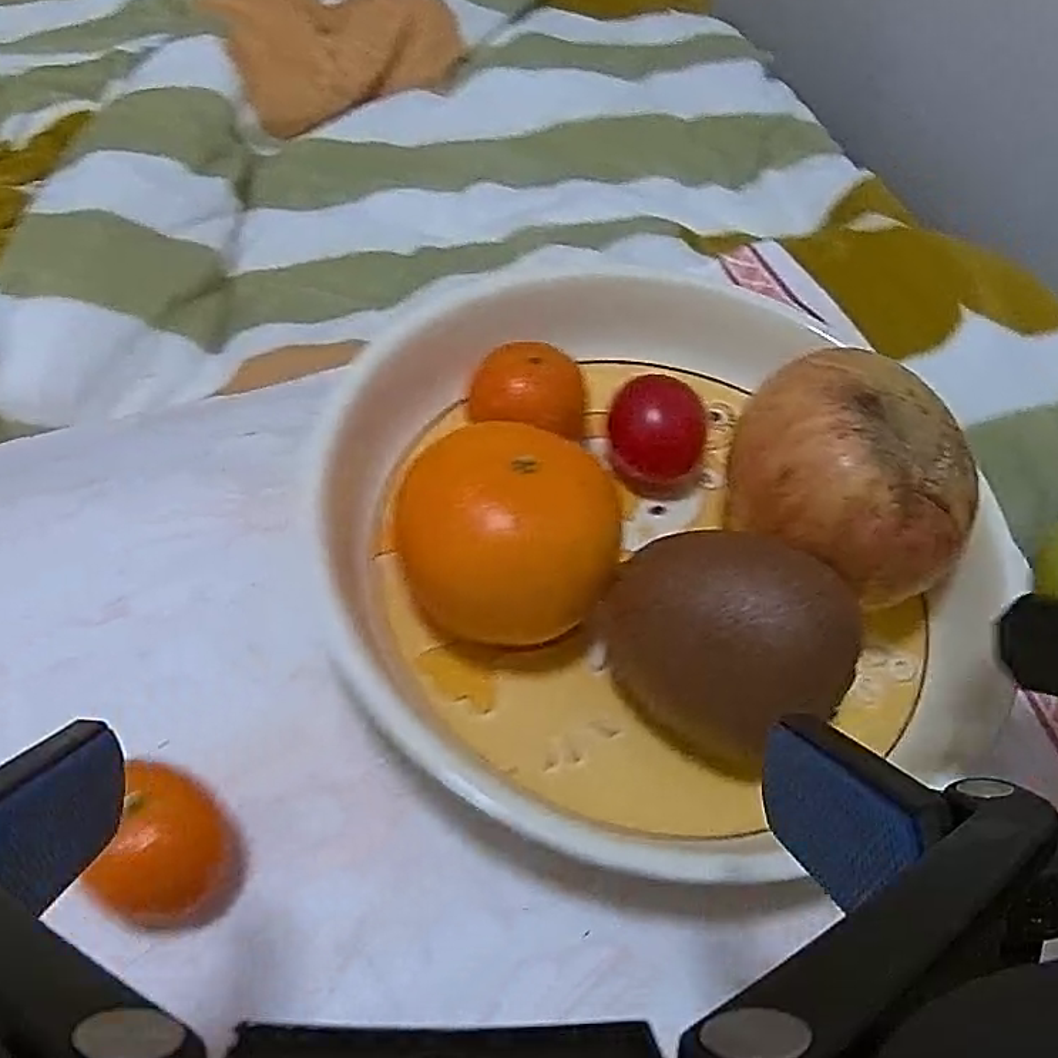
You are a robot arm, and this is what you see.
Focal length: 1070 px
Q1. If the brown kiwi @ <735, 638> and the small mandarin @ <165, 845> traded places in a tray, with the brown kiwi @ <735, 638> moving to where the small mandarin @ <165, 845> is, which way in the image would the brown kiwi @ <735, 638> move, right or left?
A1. left

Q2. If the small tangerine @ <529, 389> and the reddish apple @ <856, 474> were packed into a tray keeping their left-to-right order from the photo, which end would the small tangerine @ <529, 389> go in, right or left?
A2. left

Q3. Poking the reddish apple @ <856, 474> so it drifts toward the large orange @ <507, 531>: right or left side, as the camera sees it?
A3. right

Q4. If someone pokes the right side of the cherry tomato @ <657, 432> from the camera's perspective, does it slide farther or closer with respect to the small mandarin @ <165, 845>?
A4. closer

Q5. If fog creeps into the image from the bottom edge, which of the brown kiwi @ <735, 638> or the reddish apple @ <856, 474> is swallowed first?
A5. the brown kiwi

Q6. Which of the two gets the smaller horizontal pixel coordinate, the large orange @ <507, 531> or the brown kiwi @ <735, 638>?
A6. the large orange

